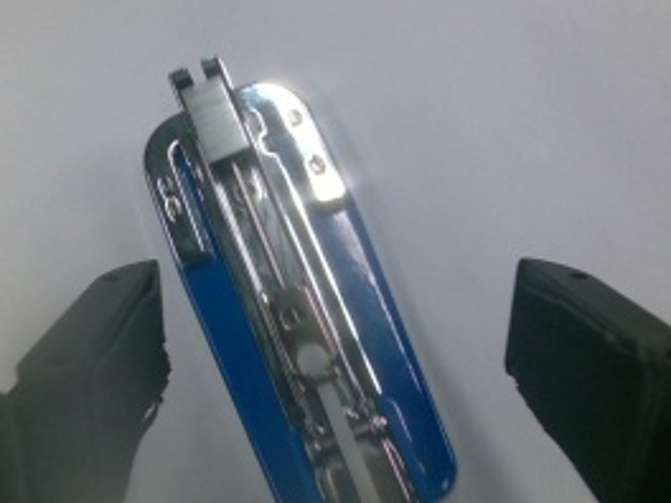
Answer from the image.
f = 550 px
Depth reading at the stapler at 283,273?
14.0cm.
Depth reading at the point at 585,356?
8.1cm.
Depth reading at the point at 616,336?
7.5cm.
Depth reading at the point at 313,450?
12.7cm.
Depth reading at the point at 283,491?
14.2cm.
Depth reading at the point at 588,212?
17.4cm.
